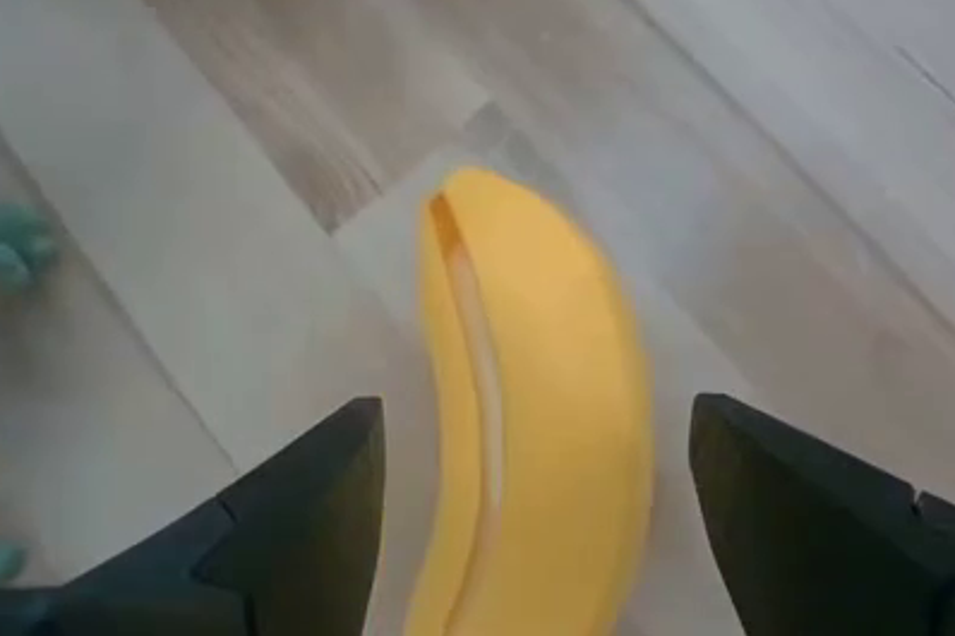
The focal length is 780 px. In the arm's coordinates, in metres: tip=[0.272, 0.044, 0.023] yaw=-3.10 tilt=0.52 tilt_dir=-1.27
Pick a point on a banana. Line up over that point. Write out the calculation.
Banana: pixel (521, 430)
Spot straight below the gripper: (544, 418)
Gap right in the picture ≈ -0.003 m
Gap up in the picture ≈ -0.002 m
Picture right, in the arm's axes = (cos(yaw), sin(yaw)) = (cos(-3.10), sin(-3.10)) = (-0.999, -0.042)
Picture up, in the arm's axes = (-sin(yaw), cos(yaw)) = (0.042, -0.999)
Move = gap right × picture right + gap up × picture up = -0.003 × (-0.999, -0.042) + (-0.002) × (0.042, -0.999) = (0.003, 0.002) m
Target = tip + move = (0.272, 0.044) + (0.003, 0.002) = (0.275, 0.046) m
Distance to move = √(0.003² + 0.002²) = 0.004 m
Lined up already (within 0.02 m)? 0.004 < 0.02, so yes
